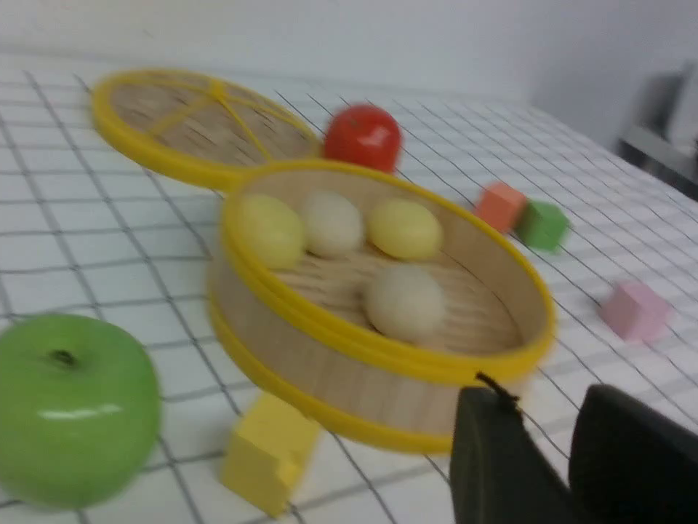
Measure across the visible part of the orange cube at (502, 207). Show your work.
True size ≈ 4.0 cm
Edges: (481, 197), (519, 216)
Size in pixels = sqrt((519 - 481)^2 + (216 - 197)^2) = 42 px
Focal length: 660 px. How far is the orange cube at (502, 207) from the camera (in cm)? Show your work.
Distance = focal length * true size / size in pixels = 660 * 4.0 / 42 = 62.9 cm
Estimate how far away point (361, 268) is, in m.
0.457
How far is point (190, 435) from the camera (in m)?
0.332
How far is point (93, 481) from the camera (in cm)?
25.6
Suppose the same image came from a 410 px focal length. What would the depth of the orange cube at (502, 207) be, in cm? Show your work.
Distance = focal length * true size / size in pixels = 410 * 4.0 / 42 = 39.0 cm
